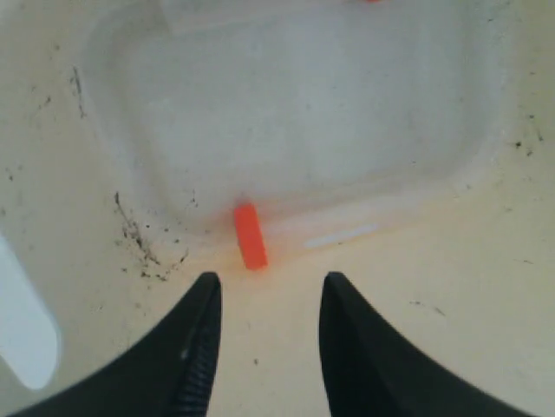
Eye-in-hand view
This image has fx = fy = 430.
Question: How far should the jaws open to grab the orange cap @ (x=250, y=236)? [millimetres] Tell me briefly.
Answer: The real-world width of the orange cap @ (x=250, y=236) is close to 13mm.

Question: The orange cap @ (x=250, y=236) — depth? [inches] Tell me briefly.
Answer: The orange cap @ (x=250, y=236) appears at a camera distance of 9.5in.

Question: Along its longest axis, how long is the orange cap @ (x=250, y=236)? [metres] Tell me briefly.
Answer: Based on the photo, the length of the orange cap @ (x=250, y=236) is estimated at 0.038m.

